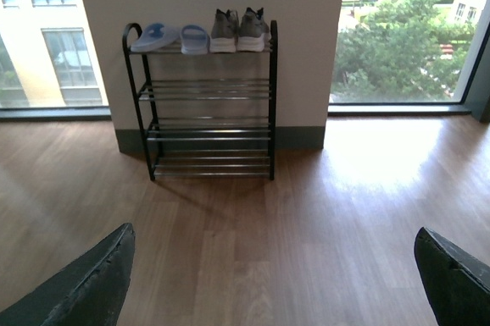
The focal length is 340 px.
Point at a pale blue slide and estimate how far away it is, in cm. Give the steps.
Position in the image: (153, 36)
Edge pixels: (130, 45), (177, 28)
Size in pixels = sqrt((177 - 130)^2 + (45 - 28)^2) = 50 px
Physical size: about 18.0 cm
Distance = focal length * physical size / size in pixels = 340 * 18.0 / 50 = 122.4 cm
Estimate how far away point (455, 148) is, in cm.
150.7
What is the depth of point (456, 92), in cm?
181.3
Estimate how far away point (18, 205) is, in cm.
122.0
